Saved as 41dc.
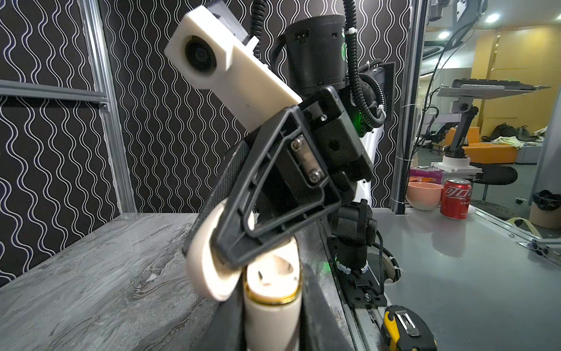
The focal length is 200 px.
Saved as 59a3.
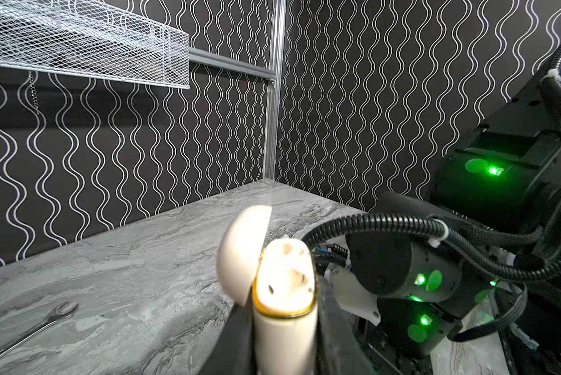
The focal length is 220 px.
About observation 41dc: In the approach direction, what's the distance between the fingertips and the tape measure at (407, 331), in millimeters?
84 millimetres along the approach axis.
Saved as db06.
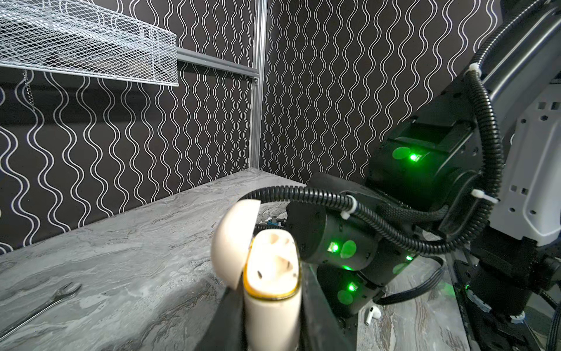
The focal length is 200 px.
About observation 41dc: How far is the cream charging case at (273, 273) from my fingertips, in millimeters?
I estimate 26 millimetres.
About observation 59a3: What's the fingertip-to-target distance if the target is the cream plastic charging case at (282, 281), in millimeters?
Close to 28 millimetres.
